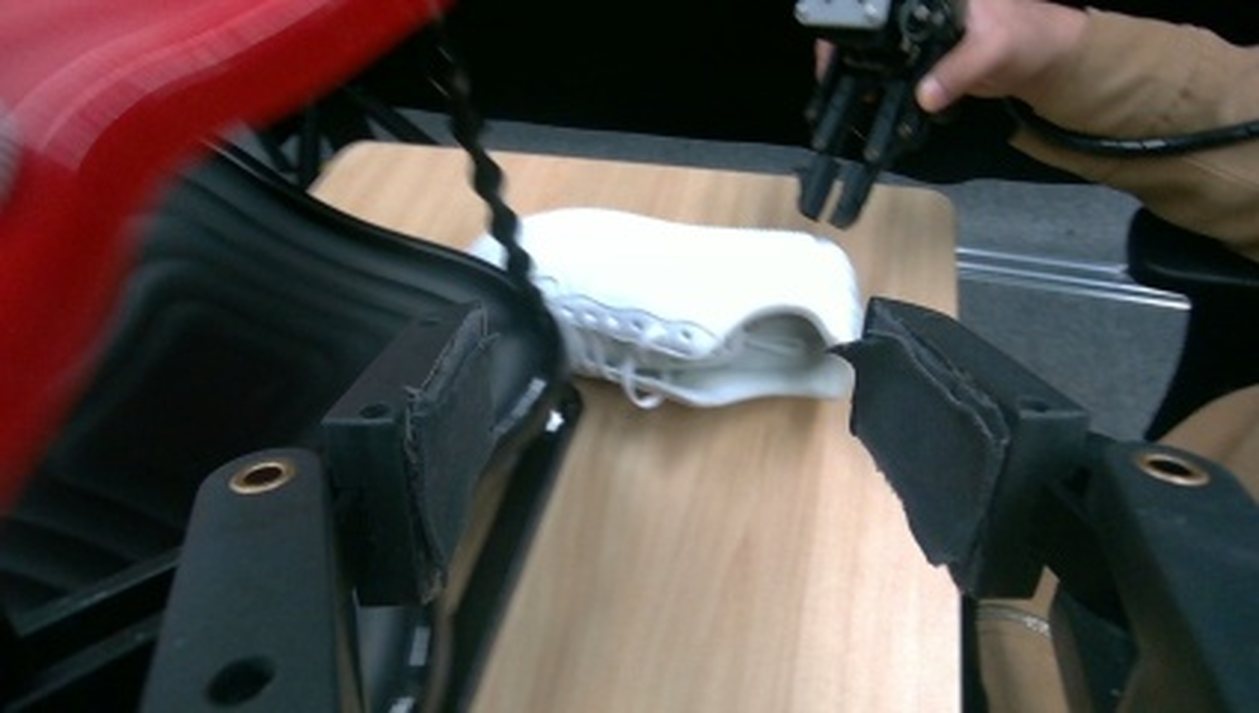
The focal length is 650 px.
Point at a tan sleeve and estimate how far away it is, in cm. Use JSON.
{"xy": [1156, 81], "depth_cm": 38.7}
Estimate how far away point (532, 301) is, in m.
0.363
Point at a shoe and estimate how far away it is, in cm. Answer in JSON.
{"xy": [702, 310], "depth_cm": 37.1}
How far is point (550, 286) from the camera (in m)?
0.396
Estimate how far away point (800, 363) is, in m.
0.401
